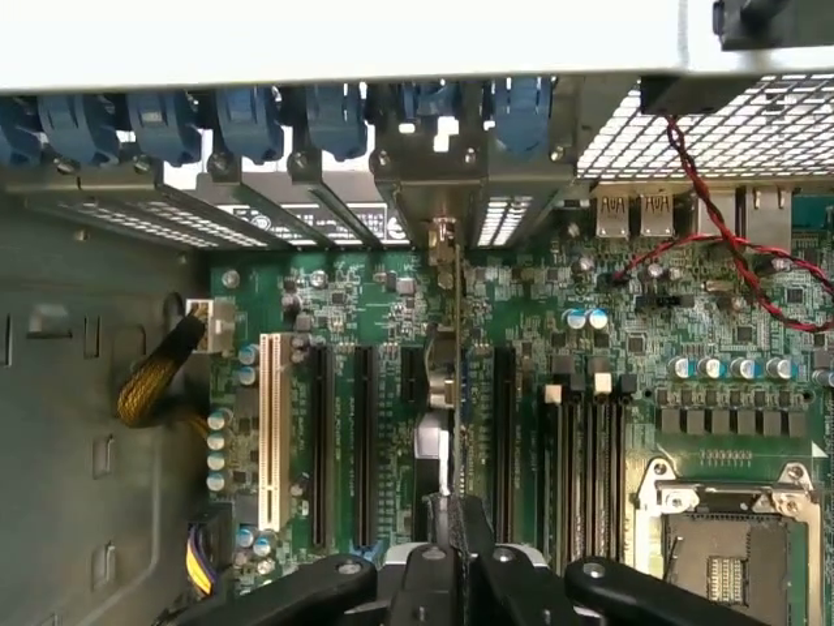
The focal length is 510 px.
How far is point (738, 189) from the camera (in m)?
0.197
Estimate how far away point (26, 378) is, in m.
0.148
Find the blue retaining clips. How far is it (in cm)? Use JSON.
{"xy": [339, 124], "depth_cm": 11.1}
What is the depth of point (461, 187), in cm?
12.7
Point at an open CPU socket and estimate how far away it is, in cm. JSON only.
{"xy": [725, 535], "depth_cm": 21.8}
